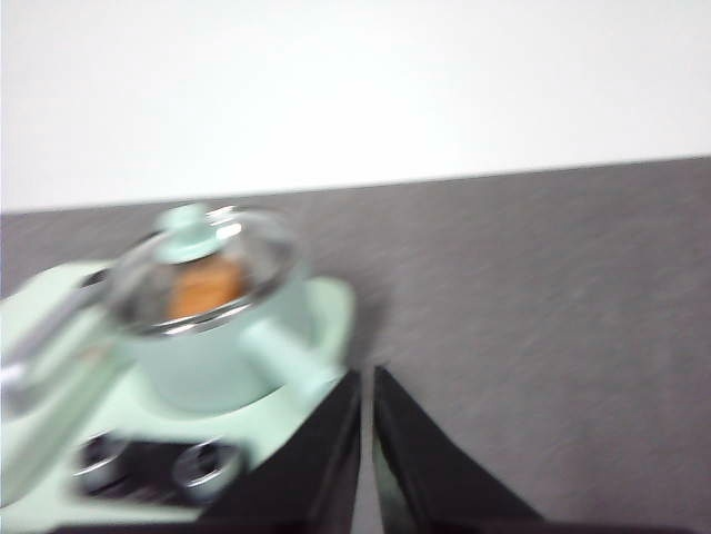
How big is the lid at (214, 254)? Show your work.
Real span ~ 15.1 cm
Edge pixels: (114, 317), (278, 215)
Apparent span = sqrt((278 - 114)**2 + (317 - 215)**2) = 193 px
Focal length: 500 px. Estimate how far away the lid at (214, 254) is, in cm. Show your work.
Depth = focal length * real span / apparent span = 500 * 15.1 / 193 = 39.1 cm
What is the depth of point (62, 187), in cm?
89.8
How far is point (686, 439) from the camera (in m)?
0.362
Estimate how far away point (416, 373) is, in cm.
45.4
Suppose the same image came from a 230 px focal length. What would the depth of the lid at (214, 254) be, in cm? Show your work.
Depth = focal length * real span / apparent span = 230 * 15.1 / 193 = 18.0 cm
